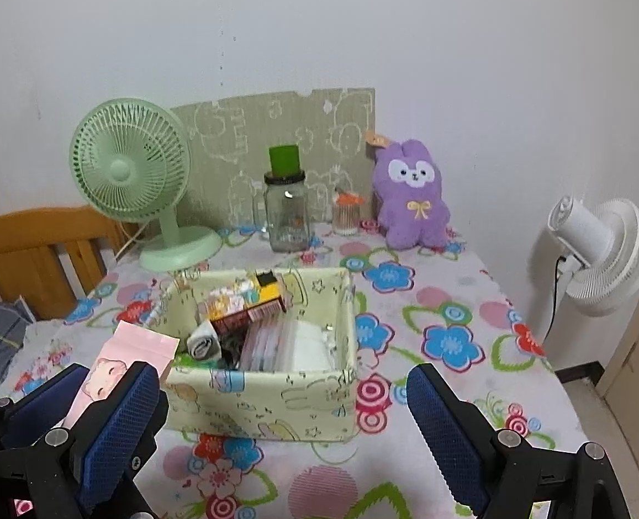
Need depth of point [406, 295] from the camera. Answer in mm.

~481 mm

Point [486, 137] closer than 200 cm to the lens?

Yes

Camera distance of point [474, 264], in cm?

~54.9 cm

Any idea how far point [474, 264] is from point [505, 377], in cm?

~25.9 cm

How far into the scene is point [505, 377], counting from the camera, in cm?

~32.8 cm

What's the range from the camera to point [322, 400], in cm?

~24.4 cm

